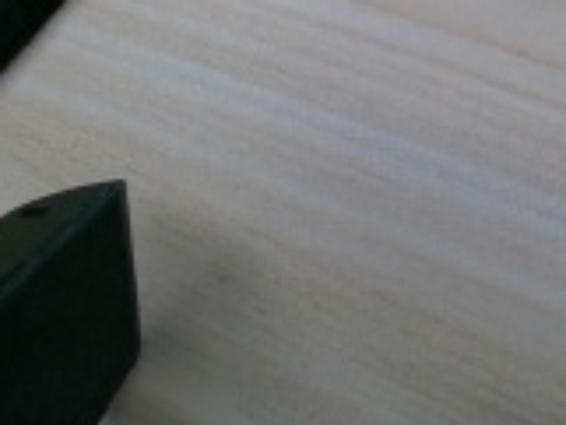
Of the point at (441, 384) and the point at (493, 12), the camera is farther from the point at (493, 12).
The z-distance from the camera to the point at (230, 43) is 120 mm.
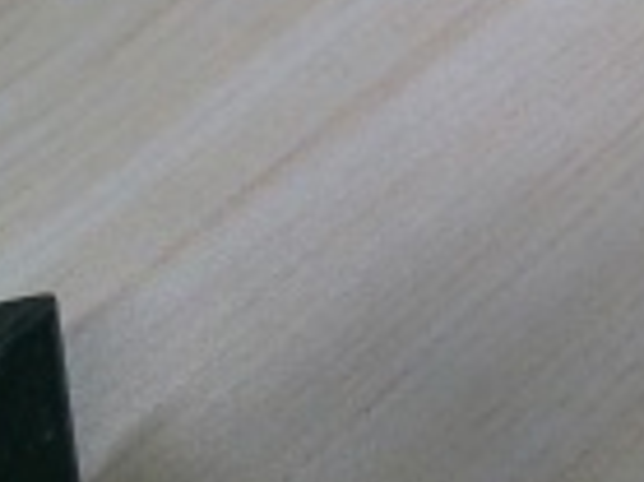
The z-distance from the camera to the point at (206, 289) is 110 mm.
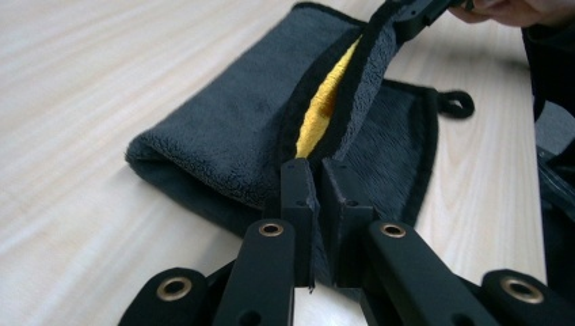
The z-distance from the camera to the point at (524, 254) is 187 mm.
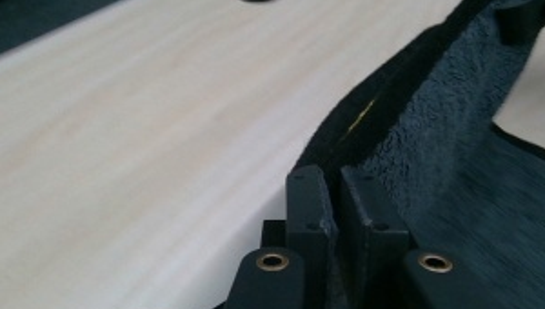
The z-distance from the camera to the point at (17, 4) is 1734 mm.
